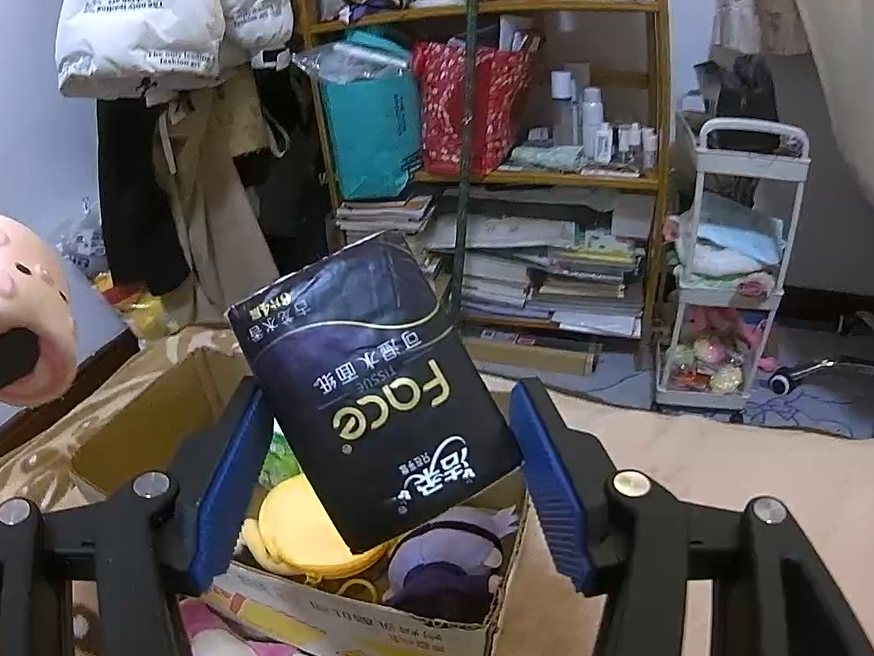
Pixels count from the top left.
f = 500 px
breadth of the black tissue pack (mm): 44
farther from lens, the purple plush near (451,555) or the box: box
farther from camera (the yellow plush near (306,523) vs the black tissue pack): yellow plush
